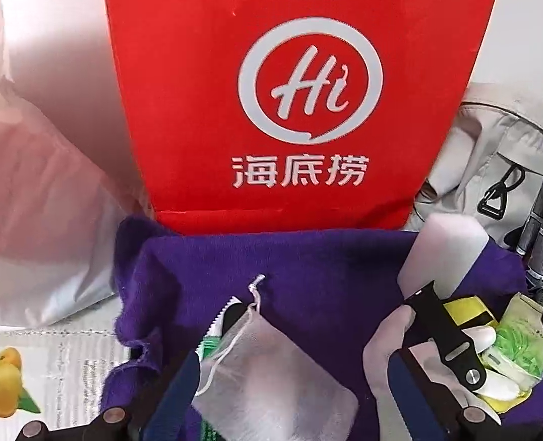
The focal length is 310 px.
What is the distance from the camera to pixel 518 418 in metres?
0.149

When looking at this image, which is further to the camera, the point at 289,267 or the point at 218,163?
the point at 289,267

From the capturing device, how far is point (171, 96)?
0.545ft

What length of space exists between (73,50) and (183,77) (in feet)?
0.507

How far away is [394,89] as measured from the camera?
0.572ft

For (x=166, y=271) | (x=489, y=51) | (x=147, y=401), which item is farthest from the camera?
(x=489, y=51)

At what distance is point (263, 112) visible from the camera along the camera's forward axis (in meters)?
0.180

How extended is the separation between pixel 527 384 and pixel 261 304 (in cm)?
22.3

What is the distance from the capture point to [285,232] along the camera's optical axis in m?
0.248

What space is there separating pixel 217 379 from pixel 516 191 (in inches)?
12.55

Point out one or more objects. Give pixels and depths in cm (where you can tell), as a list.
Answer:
- yellow-green packet [515,345]: 16.2 cm
- purple towel [318,269]: 25.2 cm
- red paper bag [289,73]: 16.3 cm
- white mesh drawstring pouch [279,400]
- black strap [444,335]: 19.1 cm
- white glove [379,355]: 19.8 cm

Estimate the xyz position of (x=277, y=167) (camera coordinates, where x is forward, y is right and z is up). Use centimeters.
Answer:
(21.3, 0.4, 3.7)

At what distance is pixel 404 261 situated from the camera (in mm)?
261

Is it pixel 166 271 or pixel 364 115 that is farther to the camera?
pixel 166 271

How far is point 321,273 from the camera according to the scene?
25.2 centimetres

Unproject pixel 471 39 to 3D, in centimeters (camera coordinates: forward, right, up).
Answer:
(14.5, 12.4, 12.6)

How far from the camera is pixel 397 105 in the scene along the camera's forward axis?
0.183m

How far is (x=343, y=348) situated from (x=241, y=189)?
14.1cm
